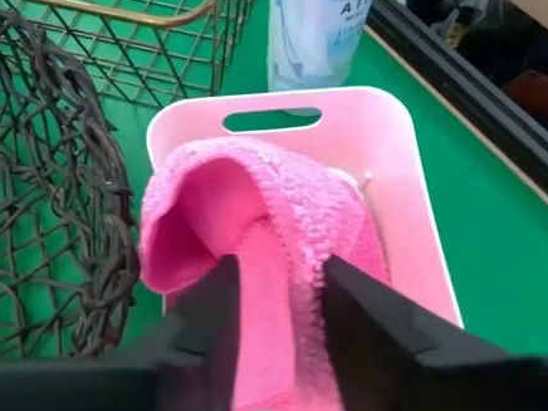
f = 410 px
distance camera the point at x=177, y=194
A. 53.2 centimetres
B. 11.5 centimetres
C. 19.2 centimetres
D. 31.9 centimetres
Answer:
B. 11.5 centimetres
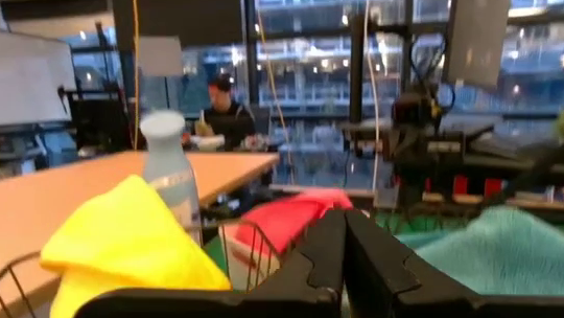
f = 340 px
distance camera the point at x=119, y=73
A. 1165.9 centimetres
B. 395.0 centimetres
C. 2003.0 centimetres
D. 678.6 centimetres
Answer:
B. 395.0 centimetres
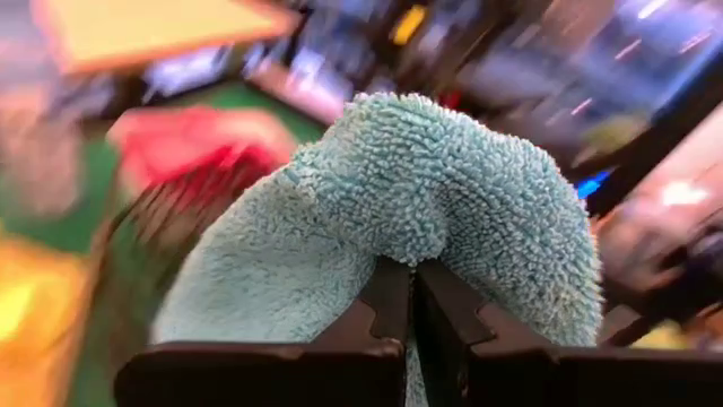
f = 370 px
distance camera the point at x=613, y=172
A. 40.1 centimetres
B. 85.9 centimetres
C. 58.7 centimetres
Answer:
C. 58.7 centimetres
